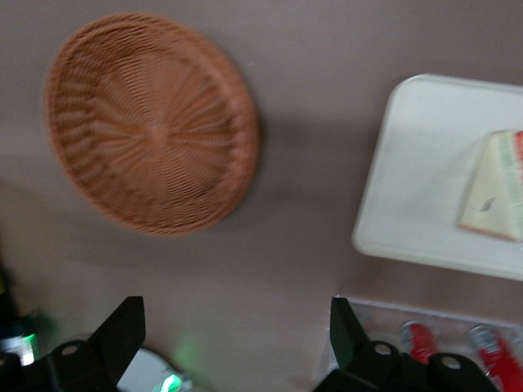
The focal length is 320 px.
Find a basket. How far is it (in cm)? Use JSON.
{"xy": [147, 123], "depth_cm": 45.4}
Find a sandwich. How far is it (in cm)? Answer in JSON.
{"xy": [496, 189], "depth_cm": 44.1}
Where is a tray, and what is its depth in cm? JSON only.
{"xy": [416, 188], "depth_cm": 45.4}
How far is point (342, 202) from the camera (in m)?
0.481
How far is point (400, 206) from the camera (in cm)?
46.8
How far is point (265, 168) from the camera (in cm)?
47.3
